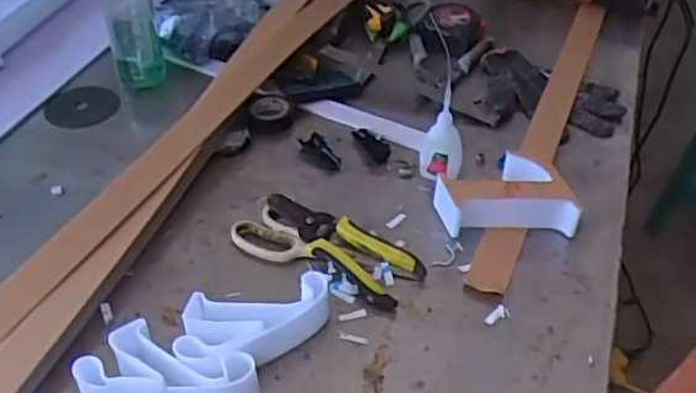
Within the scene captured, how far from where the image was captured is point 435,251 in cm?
69.0

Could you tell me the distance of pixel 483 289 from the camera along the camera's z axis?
646mm

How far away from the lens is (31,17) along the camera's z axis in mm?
896

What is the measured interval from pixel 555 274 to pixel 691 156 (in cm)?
128.0

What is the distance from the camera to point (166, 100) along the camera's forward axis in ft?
3.115

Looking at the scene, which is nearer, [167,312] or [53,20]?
[167,312]

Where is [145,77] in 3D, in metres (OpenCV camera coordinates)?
(-0.253, -0.148, 0.877)

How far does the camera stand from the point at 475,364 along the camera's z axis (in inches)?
23.40

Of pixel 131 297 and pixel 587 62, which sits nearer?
pixel 131 297

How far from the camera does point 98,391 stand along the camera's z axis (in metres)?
0.534

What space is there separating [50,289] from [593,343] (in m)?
0.475

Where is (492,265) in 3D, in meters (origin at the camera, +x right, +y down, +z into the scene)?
(0.137, 0.066, 0.664)

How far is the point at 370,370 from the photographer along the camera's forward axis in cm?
58.5

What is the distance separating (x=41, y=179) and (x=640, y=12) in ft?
2.884

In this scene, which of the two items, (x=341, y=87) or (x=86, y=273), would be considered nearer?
(x=86, y=273)

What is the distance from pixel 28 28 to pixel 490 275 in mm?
668

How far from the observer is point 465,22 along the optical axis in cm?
98.6

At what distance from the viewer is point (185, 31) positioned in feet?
3.060

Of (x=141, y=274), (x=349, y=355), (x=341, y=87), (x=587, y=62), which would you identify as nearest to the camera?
(x=349, y=355)

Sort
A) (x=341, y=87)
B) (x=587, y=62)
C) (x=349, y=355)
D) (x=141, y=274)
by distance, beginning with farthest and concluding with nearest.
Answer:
(x=587, y=62) > (x=341, y=87) > (x=141, y=274) > (x=349, y=355)

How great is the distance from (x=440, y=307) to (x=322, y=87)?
1.182ft

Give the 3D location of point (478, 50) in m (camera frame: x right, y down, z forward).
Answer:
(0.177, -0.198, 0.956)

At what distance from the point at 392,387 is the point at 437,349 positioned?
0.057 meters
